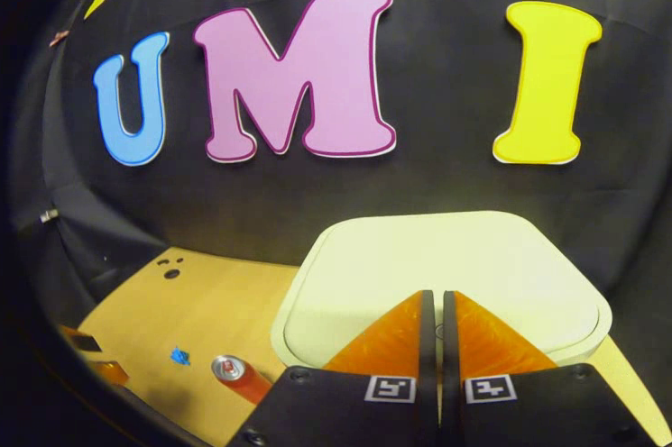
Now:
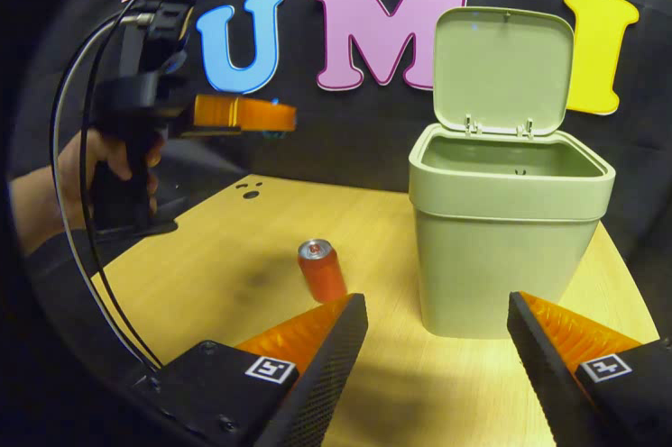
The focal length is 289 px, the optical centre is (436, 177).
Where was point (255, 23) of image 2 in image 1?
[141, 78]
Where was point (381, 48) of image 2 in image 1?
[272, 104]
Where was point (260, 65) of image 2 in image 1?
[149, 130]
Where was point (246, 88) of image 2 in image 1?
[140, 159]
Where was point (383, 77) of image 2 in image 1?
[279, 144]
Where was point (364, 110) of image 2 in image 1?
[267, 184]
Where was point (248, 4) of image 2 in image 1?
[135, 53]
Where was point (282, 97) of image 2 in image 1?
[179, 169]
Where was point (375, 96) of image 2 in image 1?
[275, 168]
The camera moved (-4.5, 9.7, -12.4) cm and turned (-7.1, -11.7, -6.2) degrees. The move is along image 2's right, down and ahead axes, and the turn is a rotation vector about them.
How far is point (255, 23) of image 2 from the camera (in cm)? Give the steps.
In image 1: (141, 78)
Lens distortion: too large to triangulate
Depth ≈ 50.0 cm
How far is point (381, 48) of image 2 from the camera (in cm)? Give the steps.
In image 1: (272, 104)
Lens distortion: too large to triangulate
Depth ≈ 53.4 cm
